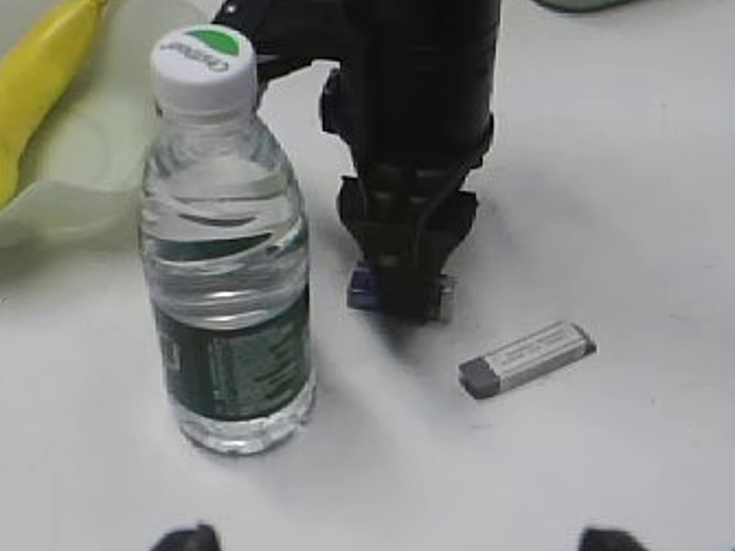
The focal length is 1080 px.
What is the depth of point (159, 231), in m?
0.35
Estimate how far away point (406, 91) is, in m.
0.38
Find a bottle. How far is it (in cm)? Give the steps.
Pixel: (222, 203)
Edge pixels: (141, 243), (305, 236)
Size in pixels = sqrt((305 - 141)^2 + (243 - 236)^2) = 164 px
True size: about 5.5 cm
Distance from the camera = focal length * true size / size in pixels = 1080 * 5.5 / 164 = 36.2 cm
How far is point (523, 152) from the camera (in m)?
0.57
